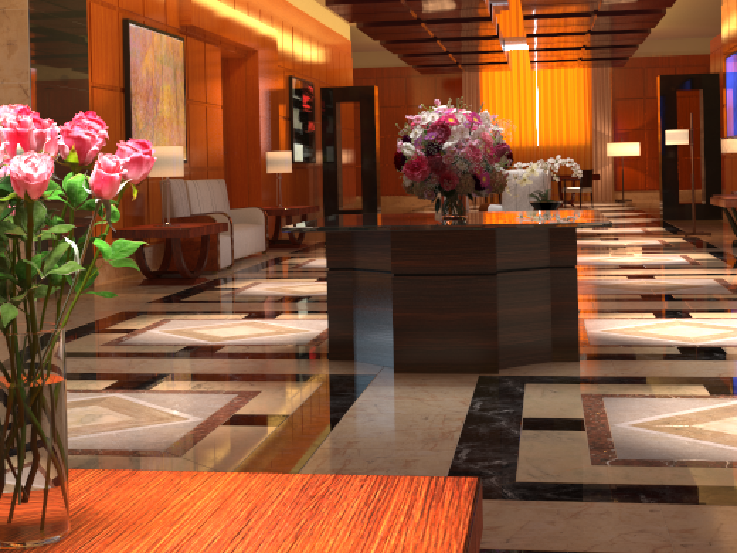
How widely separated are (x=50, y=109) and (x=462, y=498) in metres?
9.07

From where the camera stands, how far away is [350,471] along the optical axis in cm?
434

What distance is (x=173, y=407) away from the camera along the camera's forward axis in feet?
18.2

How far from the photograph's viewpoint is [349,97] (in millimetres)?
22376

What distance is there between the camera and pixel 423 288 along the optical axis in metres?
6.29

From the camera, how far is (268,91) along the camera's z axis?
18.3 metres

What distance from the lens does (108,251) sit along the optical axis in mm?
1715

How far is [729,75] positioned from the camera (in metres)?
18.9

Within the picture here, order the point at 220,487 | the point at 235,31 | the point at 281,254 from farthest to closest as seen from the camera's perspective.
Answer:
the point at 235,31, the point at 281,254, the point at 220,487

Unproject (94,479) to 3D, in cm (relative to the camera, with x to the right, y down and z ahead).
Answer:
(-45, 33, 205)

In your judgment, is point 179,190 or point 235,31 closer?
point 179,190

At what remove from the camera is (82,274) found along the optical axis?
69.5 inches

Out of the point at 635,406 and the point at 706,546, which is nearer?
the point at 706,546

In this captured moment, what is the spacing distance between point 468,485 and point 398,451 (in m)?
2.65

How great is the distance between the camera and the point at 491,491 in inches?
160

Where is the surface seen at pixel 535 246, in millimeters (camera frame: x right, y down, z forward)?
(854, -160, 6516)

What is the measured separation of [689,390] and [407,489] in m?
4.02

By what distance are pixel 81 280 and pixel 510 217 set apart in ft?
16.8

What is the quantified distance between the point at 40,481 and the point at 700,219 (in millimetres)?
21000

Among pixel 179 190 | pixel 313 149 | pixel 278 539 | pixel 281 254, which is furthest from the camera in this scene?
pixel 313 149

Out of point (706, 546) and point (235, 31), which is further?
point (235, 31)

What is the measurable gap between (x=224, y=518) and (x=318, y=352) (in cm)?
529

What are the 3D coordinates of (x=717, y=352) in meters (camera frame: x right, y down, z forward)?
(1.86, 0.40, 6.85)
